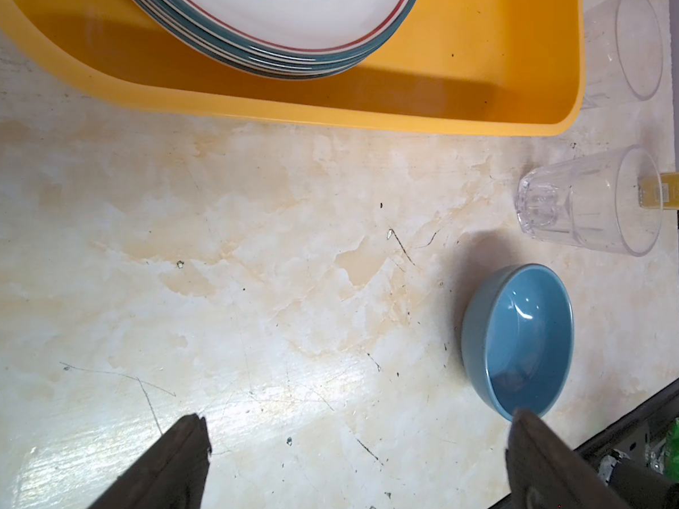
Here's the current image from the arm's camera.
Q1. closer one? pixel [447, 489] / pixel [26, 475]
Options: pixel [26, 475] | pixel [447, 489]
A1. pixel [26, 475]

Q2. Is distance camera to pixel [114, 179] smaller than 0.089 m?
Options: No | Yes
A2. No

Q3. How far off is pixel [436, 166] from pixel [219, 276]?
Options: 0.101 m | 0.185 m
A3. 0.185 m

Q4. In this picture, how far from the camera is pixel [219, 276]?
Options: 0.224 m | 0.127 m | 0.040 m | 0.072 m
A4. 0.224 m

